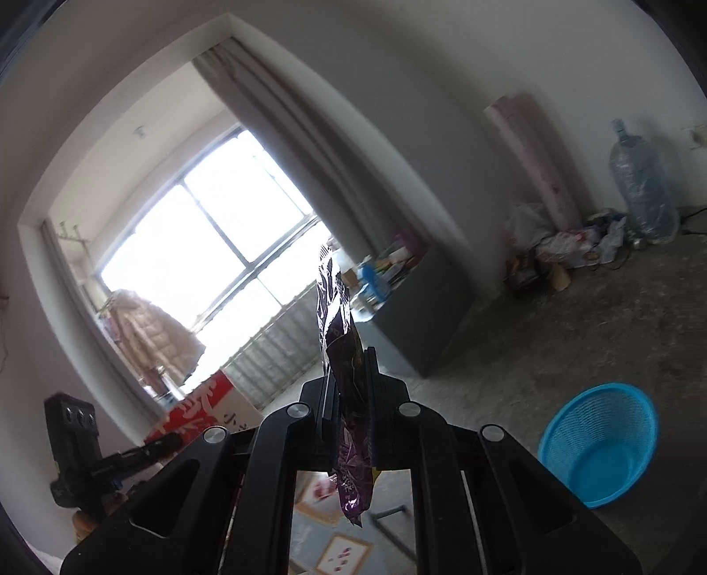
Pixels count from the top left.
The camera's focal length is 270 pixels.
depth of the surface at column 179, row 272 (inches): 95
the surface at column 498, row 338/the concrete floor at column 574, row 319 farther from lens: surface at column 498, row 338
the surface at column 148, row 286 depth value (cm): 231
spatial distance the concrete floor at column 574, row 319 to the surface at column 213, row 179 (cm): 309
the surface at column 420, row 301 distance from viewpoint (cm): 128
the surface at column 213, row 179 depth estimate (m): 2.43
